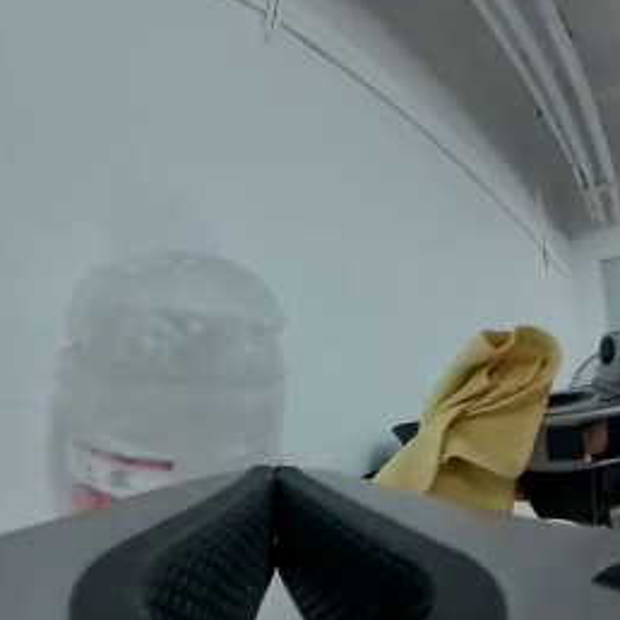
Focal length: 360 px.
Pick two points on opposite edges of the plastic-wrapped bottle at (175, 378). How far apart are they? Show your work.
True span ≈ 22.5 cm
Edge pixels: (58, 386), (281, 372)
Apparent span = √((281 - 58)² + (386 - 372)²) = 223 px
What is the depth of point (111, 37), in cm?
55.2
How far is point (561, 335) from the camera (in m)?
2.213
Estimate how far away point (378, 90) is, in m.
1.042
